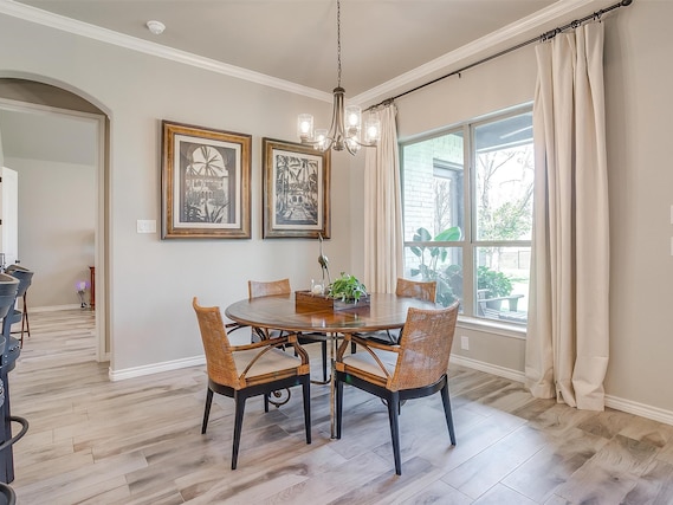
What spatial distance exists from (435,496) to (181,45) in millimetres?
3612

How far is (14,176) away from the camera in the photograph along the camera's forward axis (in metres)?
5.18

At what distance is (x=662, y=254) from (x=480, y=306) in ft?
4.51

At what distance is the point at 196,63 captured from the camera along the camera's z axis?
11.1ft

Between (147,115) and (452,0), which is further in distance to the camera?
(147,115)

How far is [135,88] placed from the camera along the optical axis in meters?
3.10

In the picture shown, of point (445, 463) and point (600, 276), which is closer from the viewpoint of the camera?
point (445, 463)

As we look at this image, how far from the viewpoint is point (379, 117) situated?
4.03 metres

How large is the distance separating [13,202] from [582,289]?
21.8 ft

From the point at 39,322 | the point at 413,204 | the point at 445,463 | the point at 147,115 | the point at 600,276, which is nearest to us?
the point at 445,463

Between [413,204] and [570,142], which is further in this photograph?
[413,204]

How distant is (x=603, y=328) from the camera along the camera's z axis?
2484 mm

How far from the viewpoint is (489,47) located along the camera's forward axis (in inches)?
123

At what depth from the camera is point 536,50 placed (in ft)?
9.08

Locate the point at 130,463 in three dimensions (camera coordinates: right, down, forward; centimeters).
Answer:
(-104, 107, 190)

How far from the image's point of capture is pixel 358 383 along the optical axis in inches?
80.6

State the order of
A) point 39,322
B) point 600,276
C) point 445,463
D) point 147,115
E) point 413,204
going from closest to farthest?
point 445,463 < point 600,276 < point 147,115 < point 413,204 < point 39,322

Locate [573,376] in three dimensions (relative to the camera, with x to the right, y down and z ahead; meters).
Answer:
(1.59, 0.84, 2.61)

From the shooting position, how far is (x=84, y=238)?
6571 mm

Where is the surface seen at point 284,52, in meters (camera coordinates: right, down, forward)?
(-0.45, -1.73, 3.29)

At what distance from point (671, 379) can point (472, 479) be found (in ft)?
4.95

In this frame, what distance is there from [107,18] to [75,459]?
2.92 meters

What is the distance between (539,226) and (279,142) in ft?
8.22
